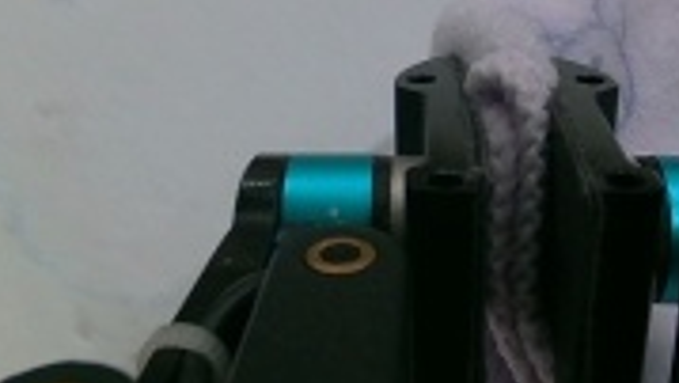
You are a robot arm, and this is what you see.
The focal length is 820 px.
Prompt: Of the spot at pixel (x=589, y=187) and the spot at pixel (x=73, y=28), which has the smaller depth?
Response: the spot at pixel (x=589, y=187)

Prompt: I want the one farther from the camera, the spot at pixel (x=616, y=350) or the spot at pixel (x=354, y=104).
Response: the spot at pixel (x=354, y=104)

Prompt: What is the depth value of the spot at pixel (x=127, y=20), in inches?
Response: 8.1 inches

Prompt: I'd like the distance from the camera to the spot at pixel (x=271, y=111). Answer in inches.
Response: 7.5 inches

